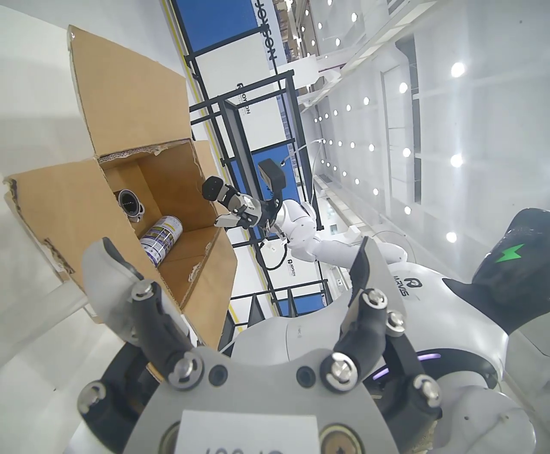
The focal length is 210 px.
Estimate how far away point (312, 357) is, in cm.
6.1
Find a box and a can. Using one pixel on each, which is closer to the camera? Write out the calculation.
Box: pixel (132, 103), depth ≈ 25.3 cm
Can: pixel (161, 237), depth ≈ 43.9 cm
Depths: 25.3 < 43.9
Closer to the camera: box
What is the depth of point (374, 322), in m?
0.07
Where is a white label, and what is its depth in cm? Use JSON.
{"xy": [205, 432], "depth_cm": 4.3}
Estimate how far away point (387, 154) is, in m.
4.84
